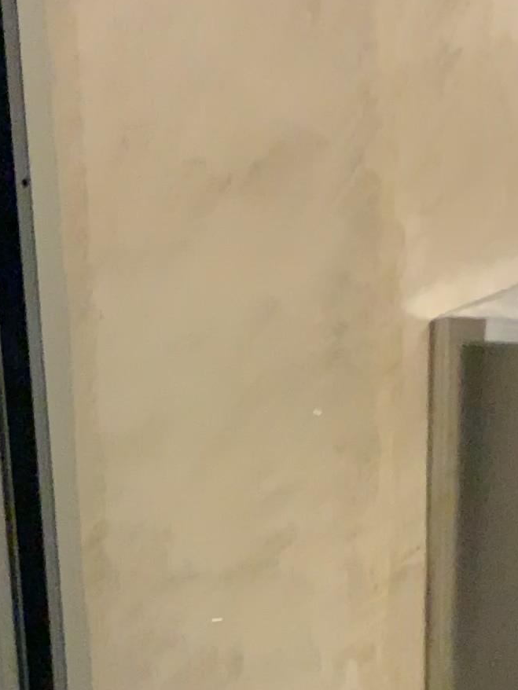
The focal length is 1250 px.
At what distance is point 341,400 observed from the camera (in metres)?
2.23

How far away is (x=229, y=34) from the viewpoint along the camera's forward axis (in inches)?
84.6

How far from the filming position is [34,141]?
89.3 inches

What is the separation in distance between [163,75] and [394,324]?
0.58 meters

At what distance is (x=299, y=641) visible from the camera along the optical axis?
2.34 meters

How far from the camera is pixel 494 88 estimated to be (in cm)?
244

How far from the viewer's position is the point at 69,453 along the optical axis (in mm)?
2370

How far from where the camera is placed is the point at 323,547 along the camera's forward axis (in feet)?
7.50

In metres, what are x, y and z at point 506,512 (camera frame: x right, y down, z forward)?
(0.45, 0.31, 2.30)

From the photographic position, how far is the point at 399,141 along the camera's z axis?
2.14 m

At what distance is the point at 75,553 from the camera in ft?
7.92

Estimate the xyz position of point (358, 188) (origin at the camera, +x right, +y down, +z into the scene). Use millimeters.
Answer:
(166, -259, 2143)

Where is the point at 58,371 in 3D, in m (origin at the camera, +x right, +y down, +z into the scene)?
(-0.38, 0.05, 2.34)
